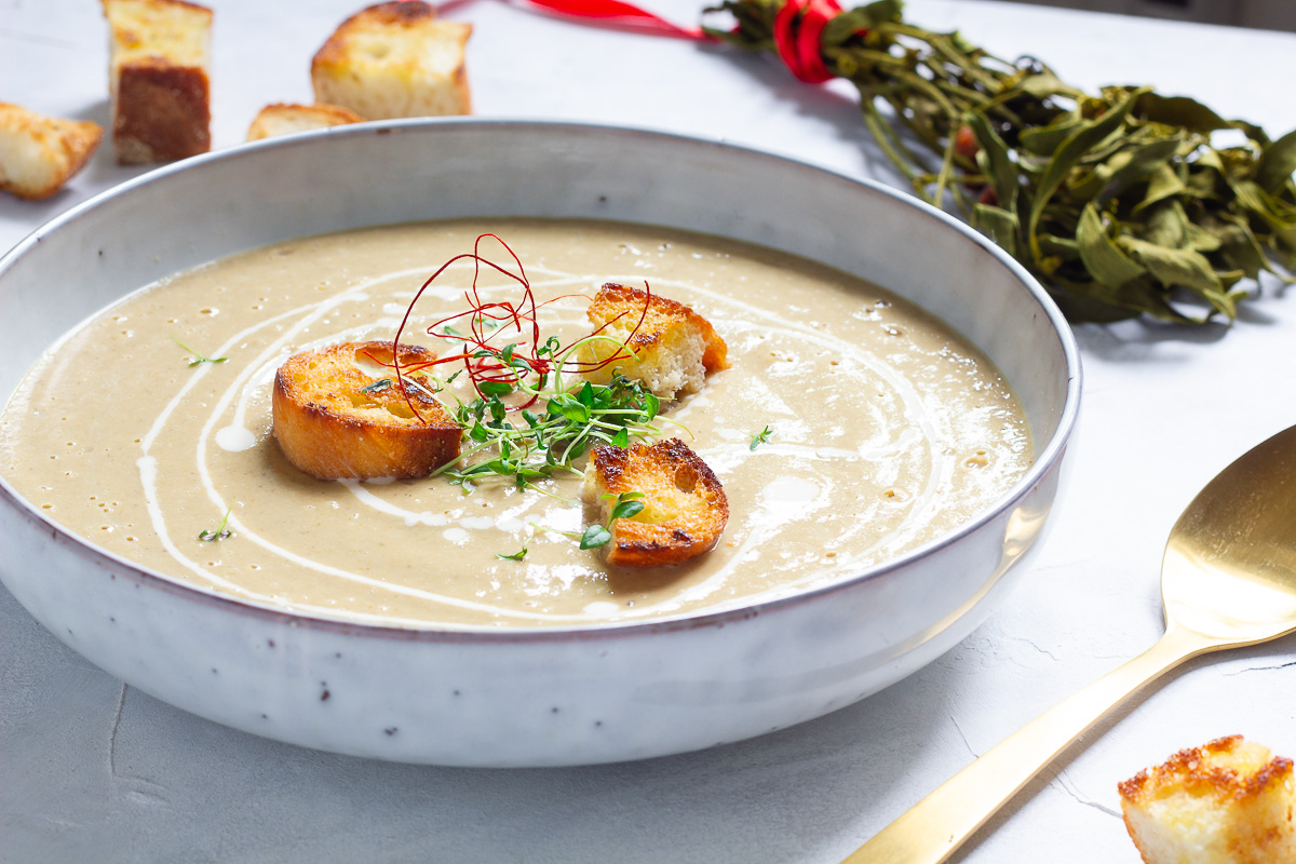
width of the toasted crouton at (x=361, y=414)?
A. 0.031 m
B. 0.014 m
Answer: A
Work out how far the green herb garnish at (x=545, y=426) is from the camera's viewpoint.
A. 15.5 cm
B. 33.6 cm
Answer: B
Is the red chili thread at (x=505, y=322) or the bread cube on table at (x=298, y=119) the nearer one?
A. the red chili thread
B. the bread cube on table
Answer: A
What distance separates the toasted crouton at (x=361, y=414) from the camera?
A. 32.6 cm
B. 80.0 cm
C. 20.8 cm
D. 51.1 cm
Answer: A
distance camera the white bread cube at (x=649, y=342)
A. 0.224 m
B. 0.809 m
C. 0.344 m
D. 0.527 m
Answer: C
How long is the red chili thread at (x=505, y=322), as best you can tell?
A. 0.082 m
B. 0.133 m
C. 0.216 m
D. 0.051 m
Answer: D
